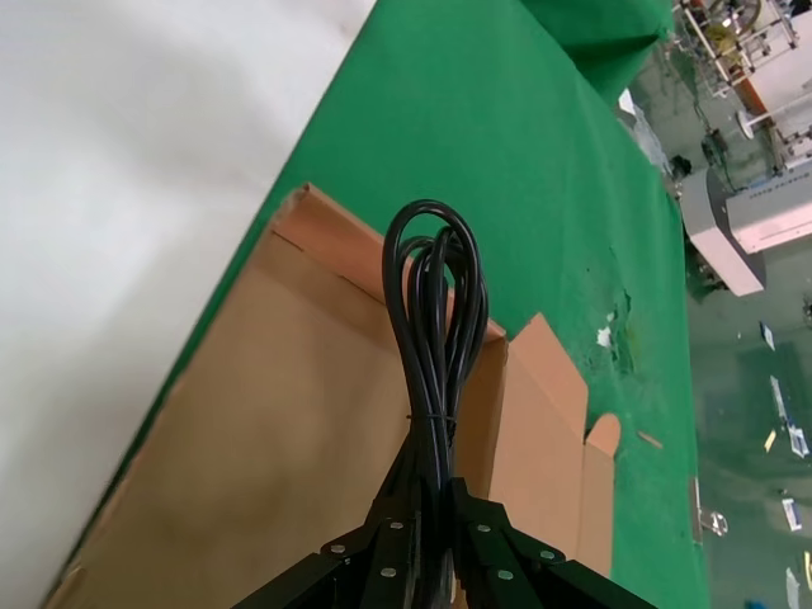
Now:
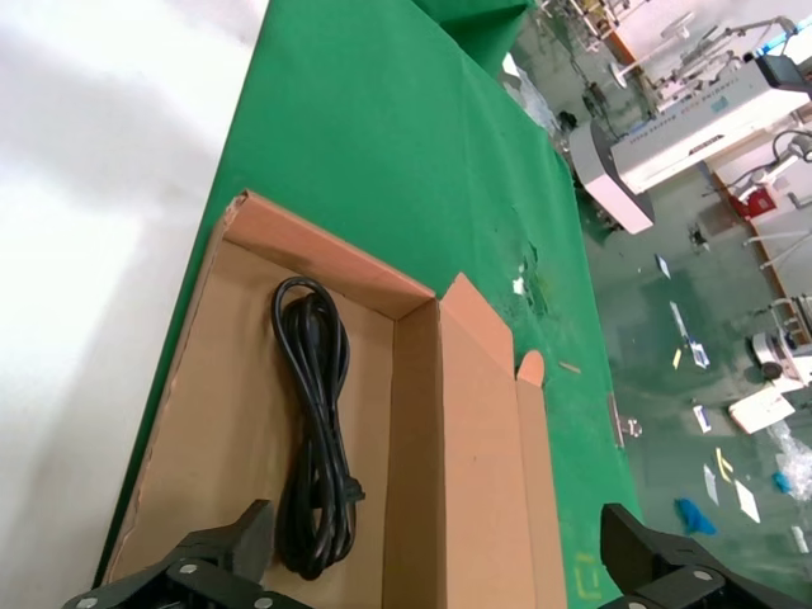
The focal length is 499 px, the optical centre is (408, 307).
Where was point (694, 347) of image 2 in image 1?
[793, 431]
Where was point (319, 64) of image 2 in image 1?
[420, 65]
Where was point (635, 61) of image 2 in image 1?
[766, 112]
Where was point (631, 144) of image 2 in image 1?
[750, 199]
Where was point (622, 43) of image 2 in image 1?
[754, 92]
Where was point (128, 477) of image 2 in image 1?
[112, 488]
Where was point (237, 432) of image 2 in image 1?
[249, 454]
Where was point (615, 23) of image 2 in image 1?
[751, 70]
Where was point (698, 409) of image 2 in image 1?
[788, 502]
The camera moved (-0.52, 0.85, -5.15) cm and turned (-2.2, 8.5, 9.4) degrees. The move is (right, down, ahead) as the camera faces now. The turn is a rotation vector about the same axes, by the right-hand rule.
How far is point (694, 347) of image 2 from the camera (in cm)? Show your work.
Match in image 1: (793, 431)
Lens distortion: small
Corrected for the turn = (793, 431) rotated by (2.2, -8.5, -9.4) degrees = (696, 348)
Disparity in x = 696 − 694 = 2 px, too small to triangulate
Estimated depth ≈ 364.2 cm
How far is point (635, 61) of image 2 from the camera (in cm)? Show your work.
Match in image 1: (766, 112)
Lens distortion: small
Corrected for the turn = (766, 112) rotated by (2.2, -8.5, -9.4) degrees = (635, 60)
Disparity in y = 60 − 61 = -1 px, too small to triangulate
Estimated depth ≈ 575.5 cm
